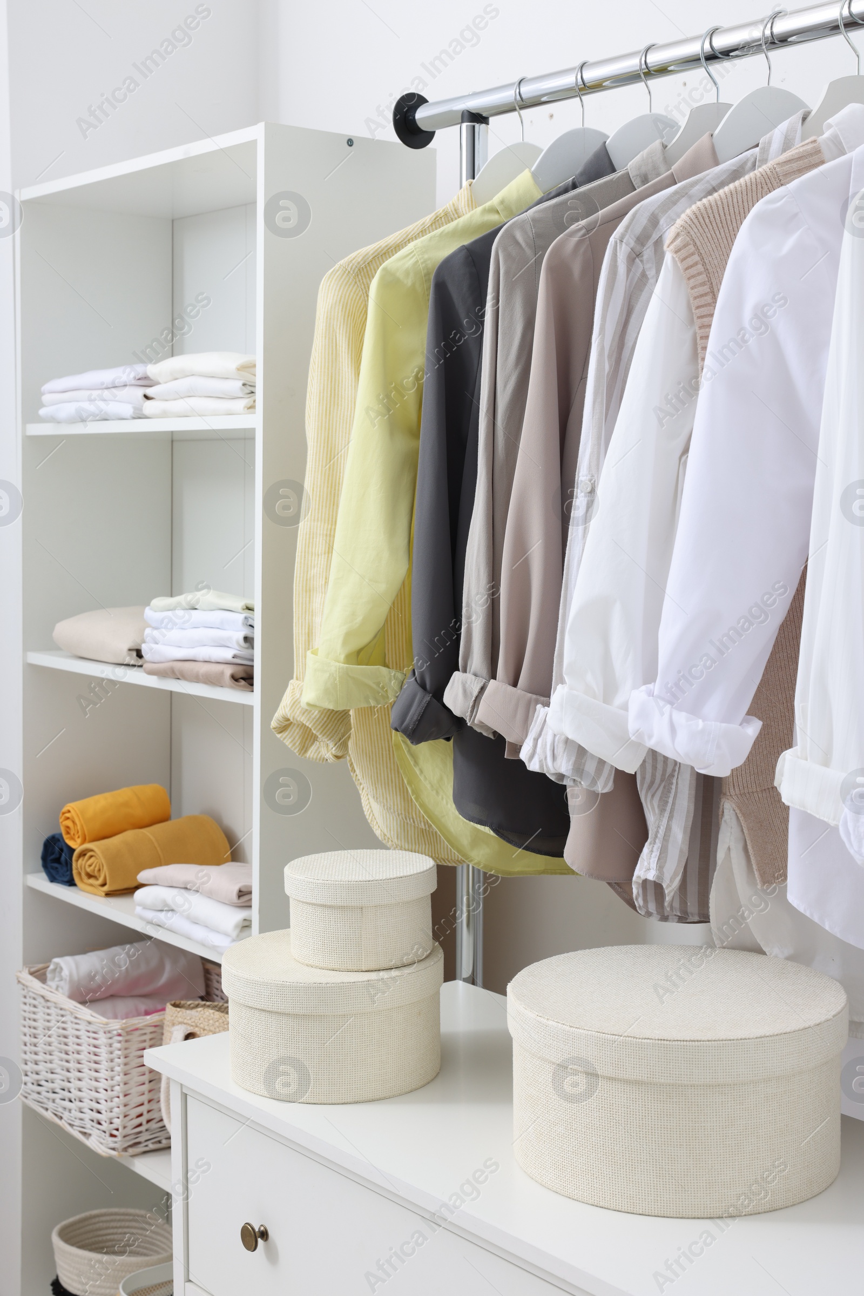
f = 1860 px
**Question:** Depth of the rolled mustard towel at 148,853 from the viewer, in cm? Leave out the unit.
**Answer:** 286.2

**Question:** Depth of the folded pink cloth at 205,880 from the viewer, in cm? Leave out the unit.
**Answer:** 269.4

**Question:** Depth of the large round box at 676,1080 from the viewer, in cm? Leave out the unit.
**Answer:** 179.4

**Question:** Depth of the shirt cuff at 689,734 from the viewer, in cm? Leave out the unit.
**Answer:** 178.6

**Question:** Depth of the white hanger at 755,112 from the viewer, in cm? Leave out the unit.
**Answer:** 197.0

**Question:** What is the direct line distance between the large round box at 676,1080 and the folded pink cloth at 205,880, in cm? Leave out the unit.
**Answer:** 106.6

